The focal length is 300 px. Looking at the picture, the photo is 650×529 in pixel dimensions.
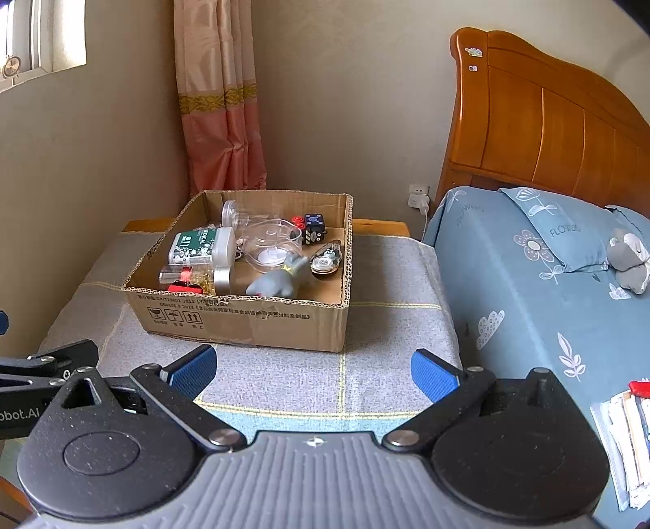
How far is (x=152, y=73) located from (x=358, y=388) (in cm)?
84.9

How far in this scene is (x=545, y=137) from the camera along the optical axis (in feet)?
2.596

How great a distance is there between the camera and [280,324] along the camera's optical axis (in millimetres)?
298

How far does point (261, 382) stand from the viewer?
302mm

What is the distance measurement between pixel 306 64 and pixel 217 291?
95.4 cm

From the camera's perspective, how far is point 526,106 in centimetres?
75.3

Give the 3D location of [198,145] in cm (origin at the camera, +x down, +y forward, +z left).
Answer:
(-40.1, 79.6, 34.8)

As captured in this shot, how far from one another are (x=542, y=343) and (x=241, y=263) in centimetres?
56.8

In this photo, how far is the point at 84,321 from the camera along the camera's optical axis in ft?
1.108

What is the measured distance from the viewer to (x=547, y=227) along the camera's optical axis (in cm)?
70.2

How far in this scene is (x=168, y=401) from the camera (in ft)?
0.222

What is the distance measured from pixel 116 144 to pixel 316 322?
0.606 m

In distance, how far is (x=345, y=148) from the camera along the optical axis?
1098 millimetres

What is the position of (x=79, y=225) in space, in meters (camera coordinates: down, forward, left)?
(-0.104, 0.449, 0.453)

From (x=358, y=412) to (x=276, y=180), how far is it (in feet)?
3.554

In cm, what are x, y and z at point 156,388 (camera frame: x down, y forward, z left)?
(3.1, 7.4, 4.5)

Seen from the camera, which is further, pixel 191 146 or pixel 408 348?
pixel 191 146

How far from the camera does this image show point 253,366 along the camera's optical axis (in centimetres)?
31.6

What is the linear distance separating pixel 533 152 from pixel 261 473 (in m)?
1.242

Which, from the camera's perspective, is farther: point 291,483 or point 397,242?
point 397,242

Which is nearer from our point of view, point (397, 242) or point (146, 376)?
point (146, 376)

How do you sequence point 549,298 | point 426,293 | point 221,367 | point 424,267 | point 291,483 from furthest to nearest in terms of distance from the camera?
point 549,298
point 424,267
point 426,293
point 221,367
point 291,483

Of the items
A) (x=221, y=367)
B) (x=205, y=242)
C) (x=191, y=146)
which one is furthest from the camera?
(x=191, y=146)
